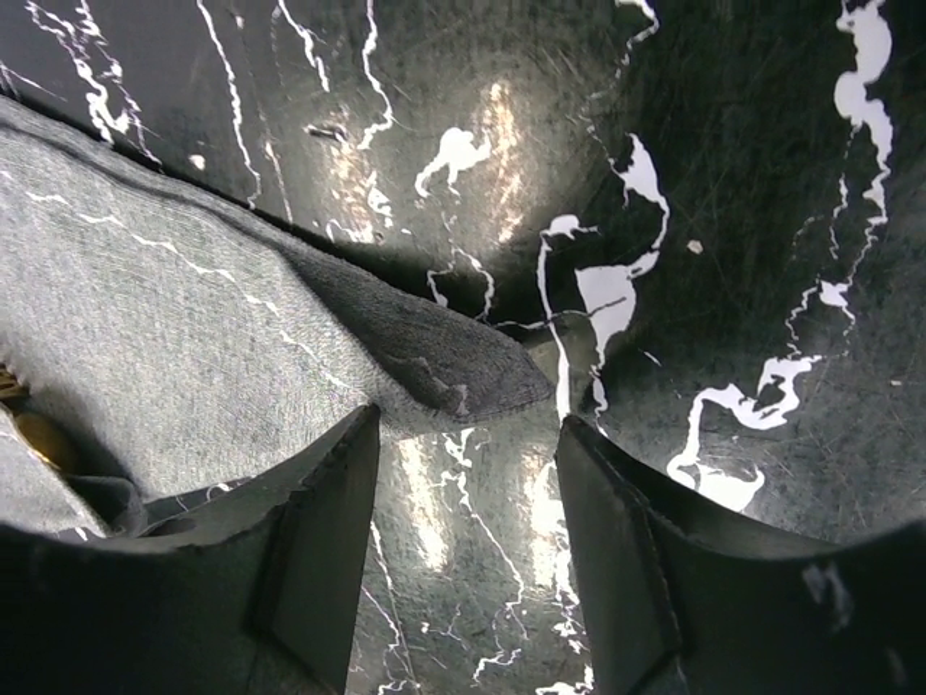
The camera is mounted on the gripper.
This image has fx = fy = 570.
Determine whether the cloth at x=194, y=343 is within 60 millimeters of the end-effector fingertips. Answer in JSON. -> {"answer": false}
